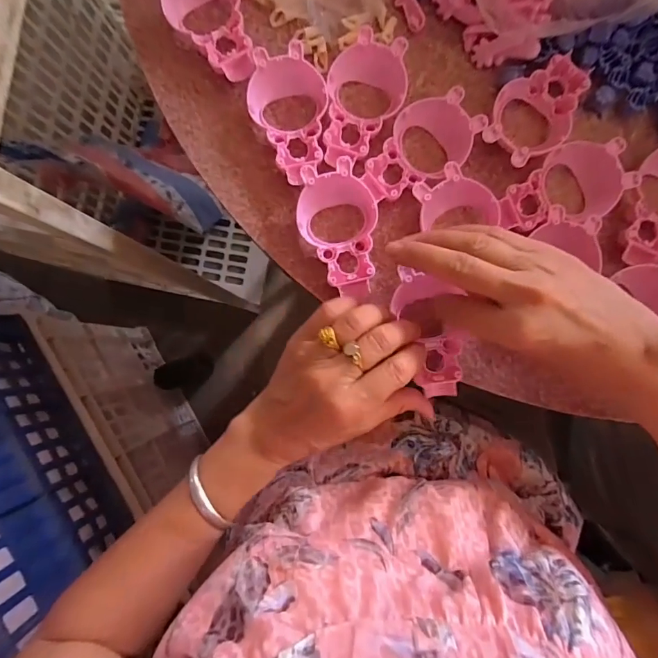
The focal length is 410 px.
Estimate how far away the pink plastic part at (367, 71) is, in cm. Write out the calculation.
Edges: (366, 26), (360, 159)
Real size ≈ 10.6 cm
Apparent size = √((366 - 360)² + (159 - 26)²) = 133 px
Depth = focal length · real size / apparent size = 410 · 10.6 / 133 = 32.7 cm
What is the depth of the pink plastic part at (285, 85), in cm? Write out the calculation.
Edges: (289, 43), (314, 178)
Real size ≈ 10.9 cm
Apparent size = √((314 - 289)² + (178 - 43)²) = 137 px
Depth = focal length · real size / apparent size = 410 · 10.9 / 137 = 32.6 cm
